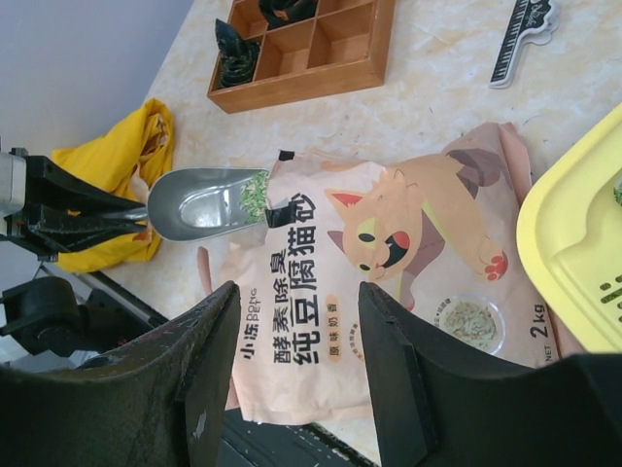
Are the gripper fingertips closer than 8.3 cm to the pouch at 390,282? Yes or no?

No.

